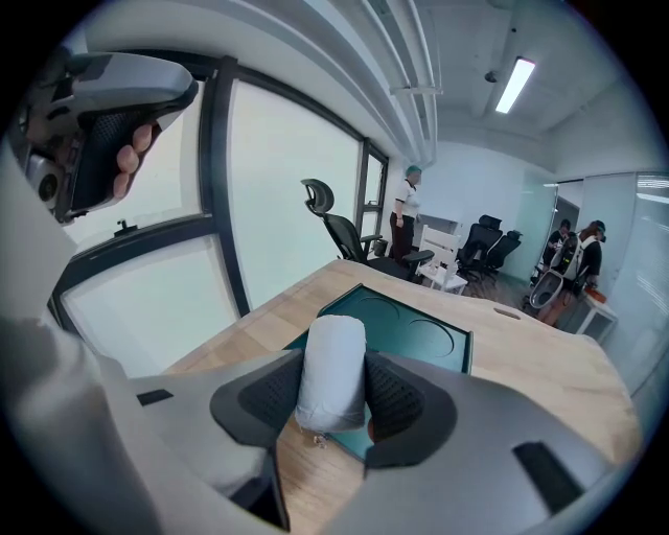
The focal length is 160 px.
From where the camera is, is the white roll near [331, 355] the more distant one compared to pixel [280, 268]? no
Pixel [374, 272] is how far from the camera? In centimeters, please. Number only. 57.5
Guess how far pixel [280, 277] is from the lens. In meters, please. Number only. 1.209
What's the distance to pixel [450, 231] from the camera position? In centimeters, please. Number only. 276.5
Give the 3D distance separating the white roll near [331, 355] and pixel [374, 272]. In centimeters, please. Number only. 50.4
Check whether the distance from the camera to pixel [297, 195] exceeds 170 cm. no
